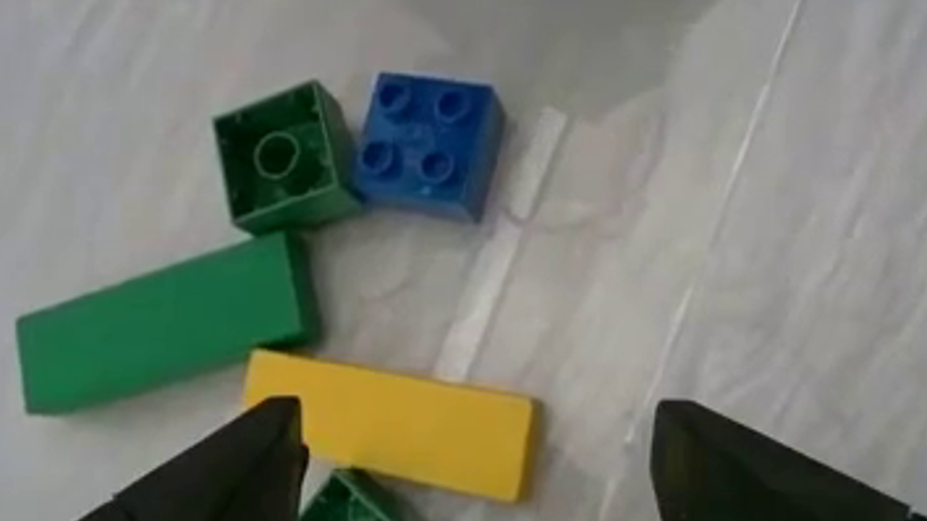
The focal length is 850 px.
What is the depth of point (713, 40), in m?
0.22
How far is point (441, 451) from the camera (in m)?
0.21
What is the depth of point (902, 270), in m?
0.20
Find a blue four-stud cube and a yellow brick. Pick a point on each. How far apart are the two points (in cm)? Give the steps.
Blue four-stud cube: at (428, 140), depth ≈ 21.7 cm
Yellow brick: at (394, 428), depth ≈ 21.1 cm
Gap across the image ≈ 7.3 cm
Depth gap = 21.7 - 21.1 = 0.6 cm
Distance = sqrt(gap across the image^2 + depth gap^2) = sqrt(7.3^2 + 0.6^2) = 7.3 cm
